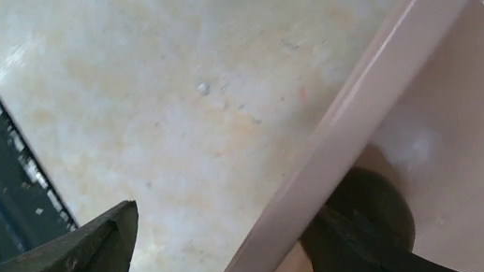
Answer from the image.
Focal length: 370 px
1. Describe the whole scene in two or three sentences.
A pale pinkish container with a thick rim fills the right side of the view, with a dark rounded object inside it near the bottom. It sits over a light cream surface with faint brownish mottling and small shiny spots. Dark gripper parts show along the bottom edge, and a dark area lies at the lower left.
2. Please report the distance between the fingertips and the point at <374, 198>. Give it in cm. Number only.
10.7
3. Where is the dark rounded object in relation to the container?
Inside the container
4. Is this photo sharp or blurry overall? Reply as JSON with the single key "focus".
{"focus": "blurry"}
